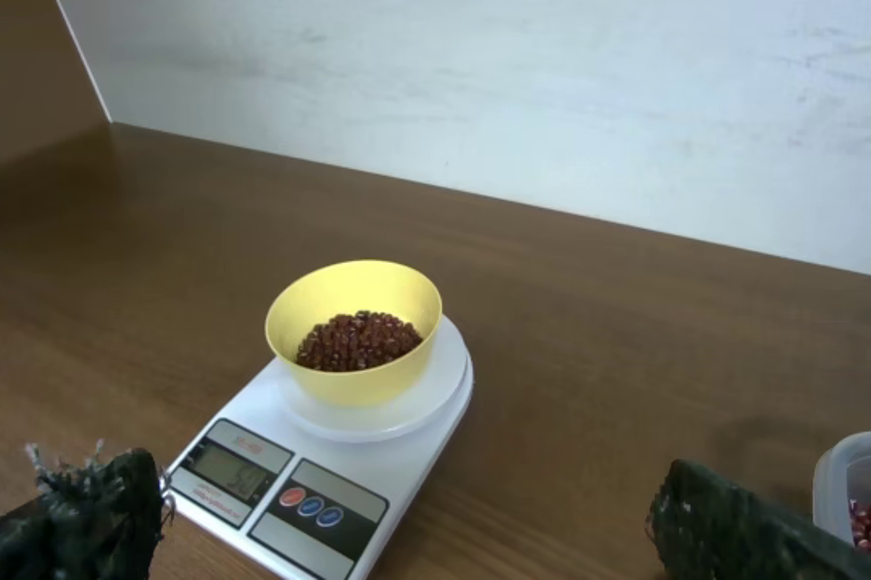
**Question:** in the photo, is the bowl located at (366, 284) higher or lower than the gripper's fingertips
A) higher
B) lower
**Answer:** A

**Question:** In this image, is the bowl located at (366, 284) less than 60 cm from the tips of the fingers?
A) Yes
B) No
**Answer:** A

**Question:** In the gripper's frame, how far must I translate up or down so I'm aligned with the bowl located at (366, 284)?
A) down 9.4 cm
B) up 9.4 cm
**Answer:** A

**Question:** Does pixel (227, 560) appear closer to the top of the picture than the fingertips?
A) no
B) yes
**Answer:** A

